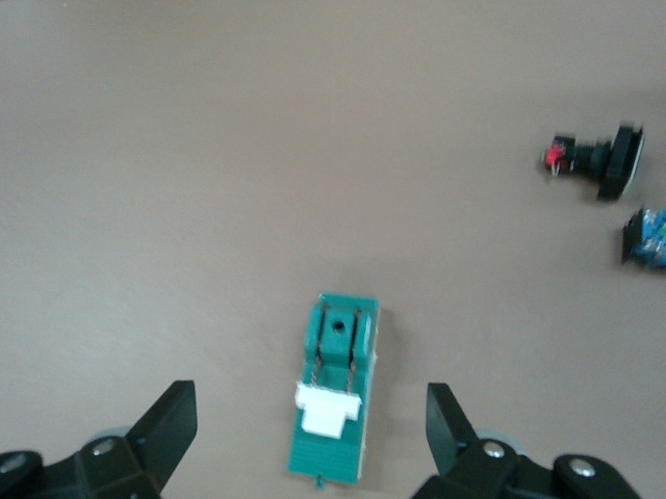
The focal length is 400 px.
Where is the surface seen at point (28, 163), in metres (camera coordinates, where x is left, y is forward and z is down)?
(0.326, 0.423, -0.096)

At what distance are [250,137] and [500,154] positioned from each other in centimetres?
23.5

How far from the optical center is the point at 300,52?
43.7cm

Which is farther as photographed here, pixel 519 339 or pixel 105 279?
pixel 105 279

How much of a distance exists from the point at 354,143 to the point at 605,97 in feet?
0.756

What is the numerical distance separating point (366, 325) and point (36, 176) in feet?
1.268

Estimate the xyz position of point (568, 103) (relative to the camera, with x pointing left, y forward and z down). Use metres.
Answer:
(-0.212, 0.364, -0.137)

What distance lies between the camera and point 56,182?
407 millimetres

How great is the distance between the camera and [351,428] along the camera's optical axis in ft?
0.828

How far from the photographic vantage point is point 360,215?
1.137 feet

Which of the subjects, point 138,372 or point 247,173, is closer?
point 138,372

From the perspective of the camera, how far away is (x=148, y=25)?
49.2 centimetres

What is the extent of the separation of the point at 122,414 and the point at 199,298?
0.102 m

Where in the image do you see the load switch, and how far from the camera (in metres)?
(339, 338), 0.259 metres

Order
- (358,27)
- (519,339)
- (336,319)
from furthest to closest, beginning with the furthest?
(358,27), (519,339), (336,319)

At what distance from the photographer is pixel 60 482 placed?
0.326 feet

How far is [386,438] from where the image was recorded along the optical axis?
0.901 feet

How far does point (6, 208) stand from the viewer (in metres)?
0.402
